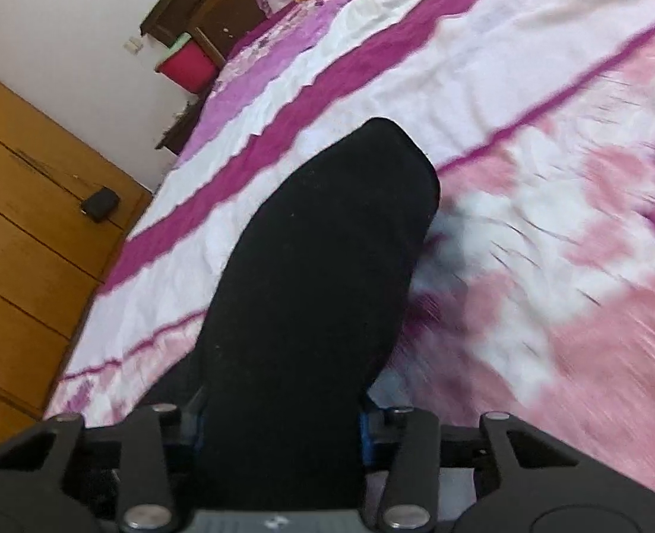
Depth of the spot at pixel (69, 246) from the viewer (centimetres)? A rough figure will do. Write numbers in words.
Two hundred twelve centimetres
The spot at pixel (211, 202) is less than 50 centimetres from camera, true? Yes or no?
No
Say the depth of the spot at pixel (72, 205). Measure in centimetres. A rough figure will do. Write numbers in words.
Two hundred twenty-two centimetres
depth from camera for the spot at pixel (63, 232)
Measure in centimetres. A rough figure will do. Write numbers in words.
Two hundred eleven centimetres
